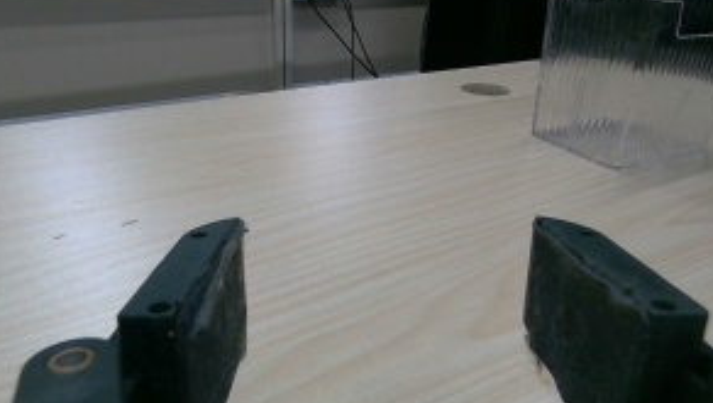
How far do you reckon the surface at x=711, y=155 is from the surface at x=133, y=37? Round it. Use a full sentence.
The Euclidean distance from the surface at x=711, y=155 to the surface at x=133, y=37 measures 140 centimetres.
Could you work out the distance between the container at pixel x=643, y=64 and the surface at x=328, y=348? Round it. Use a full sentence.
The segment joining the container at pixel x=643, y=64 and the surface at x=328, y=348 has a length of 26 centimetres.
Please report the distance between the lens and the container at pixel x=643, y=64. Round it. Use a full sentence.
The distance from the camera to the container at pixel x=643, y=64 comes out to 32 centimetres.
